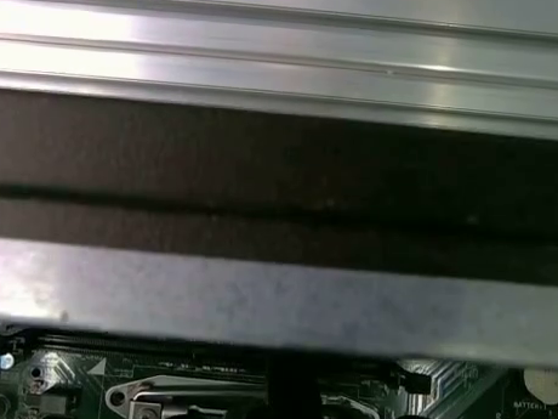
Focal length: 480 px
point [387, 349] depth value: 3.9 centimeters
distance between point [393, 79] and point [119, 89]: 12.9 centimeters
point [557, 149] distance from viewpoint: 3.9 centimeters
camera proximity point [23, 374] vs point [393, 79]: Point [23, 374]
